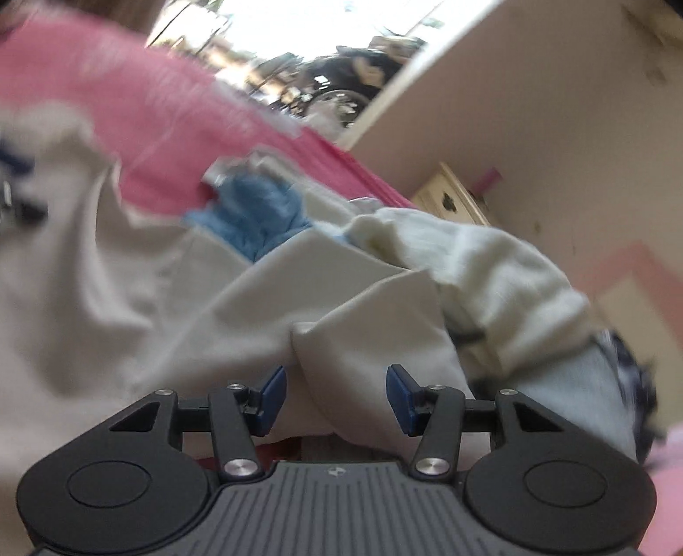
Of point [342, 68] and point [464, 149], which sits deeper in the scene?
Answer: point [342, 68]
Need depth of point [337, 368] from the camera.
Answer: 0.4 ft
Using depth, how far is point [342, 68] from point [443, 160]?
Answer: 2.6 ft
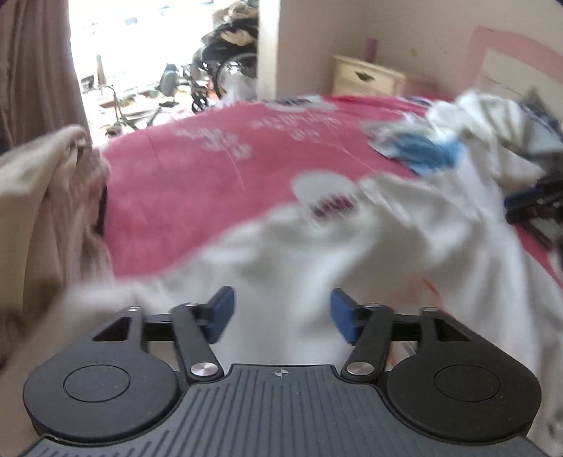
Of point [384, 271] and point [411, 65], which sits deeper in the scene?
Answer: point [411, 65]
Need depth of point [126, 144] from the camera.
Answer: 1.5 ft
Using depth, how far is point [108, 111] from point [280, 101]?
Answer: 6.1 ft
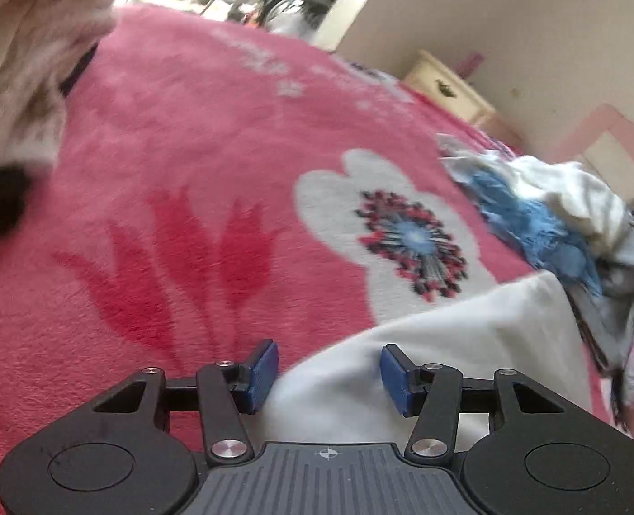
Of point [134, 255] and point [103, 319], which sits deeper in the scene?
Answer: point [134, 255]
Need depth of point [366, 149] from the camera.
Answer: 1.2 ft
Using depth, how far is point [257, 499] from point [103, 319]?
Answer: 0.4 ft
